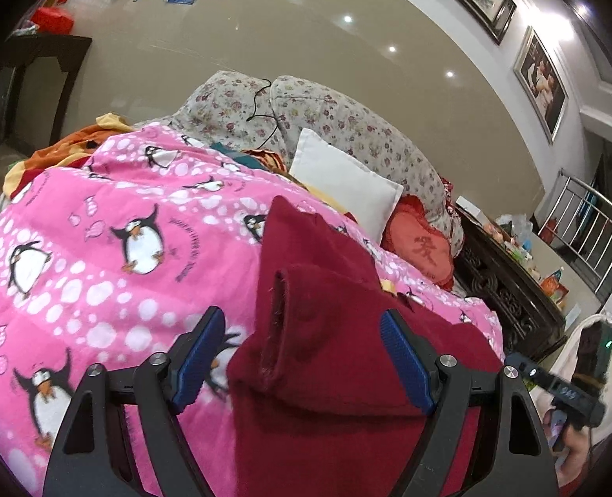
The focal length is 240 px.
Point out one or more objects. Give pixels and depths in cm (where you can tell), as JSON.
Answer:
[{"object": "dark red sweater", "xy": [333, 348]}, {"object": "pink penguin quilt", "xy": [109, 238], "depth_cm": 13.7}]

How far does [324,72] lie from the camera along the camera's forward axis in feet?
2.788

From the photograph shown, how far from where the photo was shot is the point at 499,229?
1144 mm

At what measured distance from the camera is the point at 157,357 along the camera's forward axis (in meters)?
0.069

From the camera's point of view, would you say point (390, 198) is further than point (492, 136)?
No

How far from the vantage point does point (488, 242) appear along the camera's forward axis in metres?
1.059

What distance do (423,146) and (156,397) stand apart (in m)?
1.382

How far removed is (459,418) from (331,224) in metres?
0.275

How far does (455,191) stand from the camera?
1298 mm

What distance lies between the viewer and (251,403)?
12.3 centimetres

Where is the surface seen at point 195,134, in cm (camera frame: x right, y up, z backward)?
(-34.4, 36.1, -64.5)

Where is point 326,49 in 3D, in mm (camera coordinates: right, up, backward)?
(92, 874, -796)

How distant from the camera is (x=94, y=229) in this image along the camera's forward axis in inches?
5.26

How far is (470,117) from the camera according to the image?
3.380 feet

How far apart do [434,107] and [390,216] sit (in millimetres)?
740

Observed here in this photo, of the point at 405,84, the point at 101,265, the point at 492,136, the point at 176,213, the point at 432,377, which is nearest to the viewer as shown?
the point at 432,377

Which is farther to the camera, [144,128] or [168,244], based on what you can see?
[144,128]
